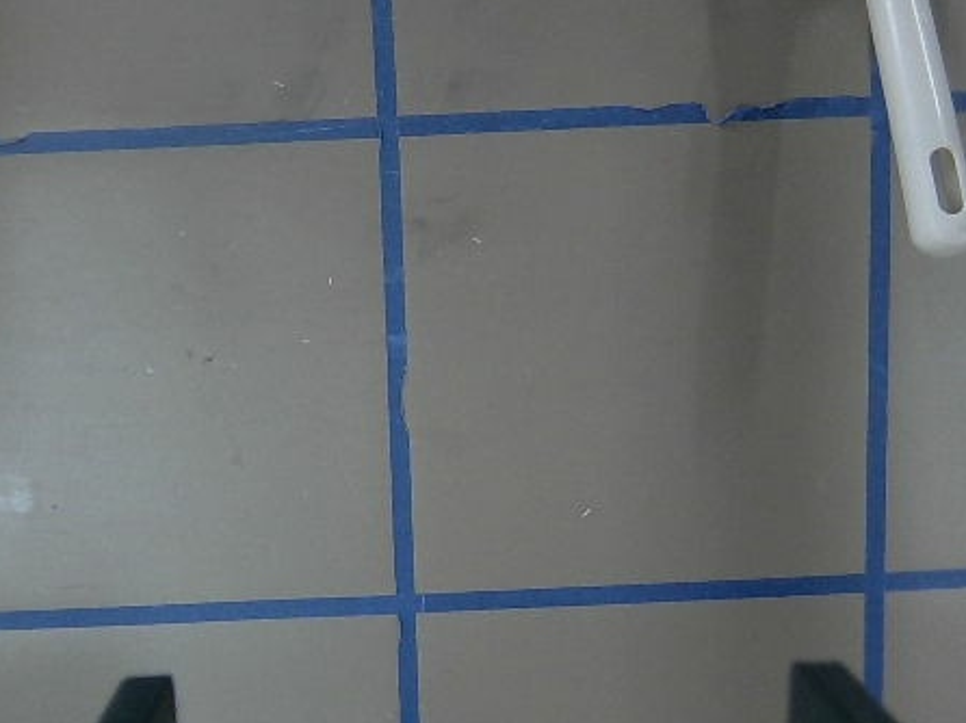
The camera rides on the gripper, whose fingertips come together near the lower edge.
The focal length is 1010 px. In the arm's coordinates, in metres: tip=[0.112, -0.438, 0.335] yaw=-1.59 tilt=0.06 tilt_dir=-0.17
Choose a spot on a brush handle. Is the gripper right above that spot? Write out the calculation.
Brush handle: at (943, 217)
Going straight down, the gripper lands at: (425, 417)
Gap right in the image ≈ 0.205 m
Gap up in the image ≈ 0.089 m
Image right, in the arm's axes = (cos(yaw), sin(yaw)) = (cos(-1.59), sin(-1.59)) = (-0.019, -1.000)
Image up, in the arm's axes = (-sin(yaw), cos(yaw)) = (1.000, -0.019)
Move = gap right × image right + gap up × image up = 0.205 × (-0.019, -1.000) + 0.089 × (1.000, -0.019) = (0.085, -0.207) m
New position = tip + move = (0.112, -0.438) + (0.085, -0.207) = (0.197, -0.645) m
Length of the move = √(0.085² + (-0.207)²) = 0.224 m
Lined up (within 0.02 m)? 0.224 ≥ 0.02, so no
